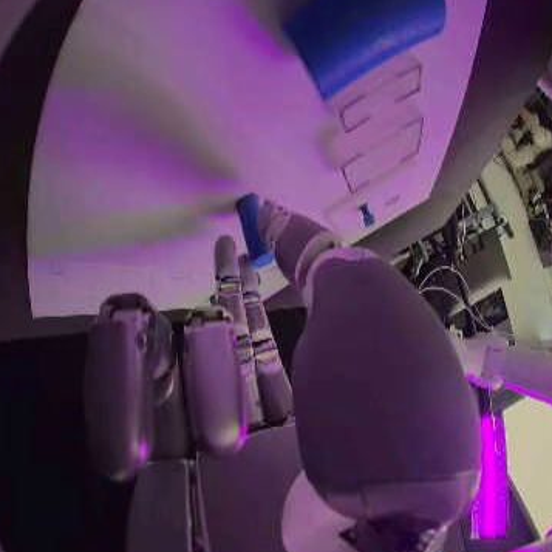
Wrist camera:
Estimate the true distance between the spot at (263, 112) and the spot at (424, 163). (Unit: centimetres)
About 20.6 cm, straight-line.
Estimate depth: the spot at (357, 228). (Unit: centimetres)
It's about 29.2 cm away.
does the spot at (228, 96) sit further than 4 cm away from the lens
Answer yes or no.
yes
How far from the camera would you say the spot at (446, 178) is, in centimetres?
Roughly 25.3 cm from the viewpoint.
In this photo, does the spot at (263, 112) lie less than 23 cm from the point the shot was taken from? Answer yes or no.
yes
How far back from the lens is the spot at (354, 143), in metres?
Estimated at 0.121 m.
